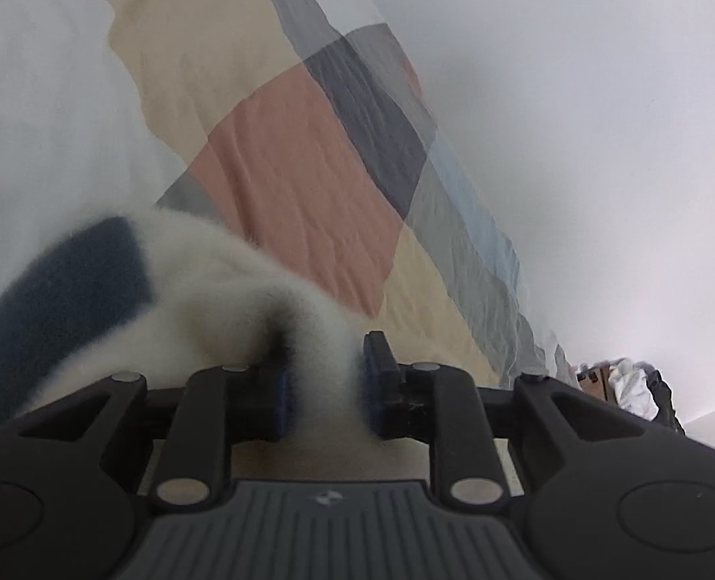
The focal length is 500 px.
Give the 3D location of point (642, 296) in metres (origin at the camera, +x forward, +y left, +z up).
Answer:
(1.264, -0.817, -0.041)

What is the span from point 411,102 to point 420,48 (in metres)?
0.537

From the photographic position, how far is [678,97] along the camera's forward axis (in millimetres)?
940

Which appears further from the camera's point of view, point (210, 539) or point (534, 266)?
point (534, 266)

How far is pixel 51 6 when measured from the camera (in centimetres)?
18.2

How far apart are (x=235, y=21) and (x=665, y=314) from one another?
4.660ft

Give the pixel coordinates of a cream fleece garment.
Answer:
[206,296]

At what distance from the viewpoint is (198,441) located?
0.075 meters

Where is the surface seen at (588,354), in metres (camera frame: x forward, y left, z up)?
(1.422, -0.714, -0.216)

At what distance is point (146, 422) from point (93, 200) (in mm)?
129

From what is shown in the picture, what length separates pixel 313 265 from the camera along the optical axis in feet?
0.989

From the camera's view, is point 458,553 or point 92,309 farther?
point 92,309

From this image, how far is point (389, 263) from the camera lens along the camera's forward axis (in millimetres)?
393

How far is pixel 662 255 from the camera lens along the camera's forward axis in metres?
1.180

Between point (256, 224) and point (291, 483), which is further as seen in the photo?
point (256, 224)

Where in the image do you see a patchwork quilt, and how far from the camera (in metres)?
(266, 144), 0.307 metres

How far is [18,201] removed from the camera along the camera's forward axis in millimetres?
153

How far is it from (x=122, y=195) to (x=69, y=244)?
0.039 meters

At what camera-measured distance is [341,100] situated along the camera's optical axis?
43.4 cm
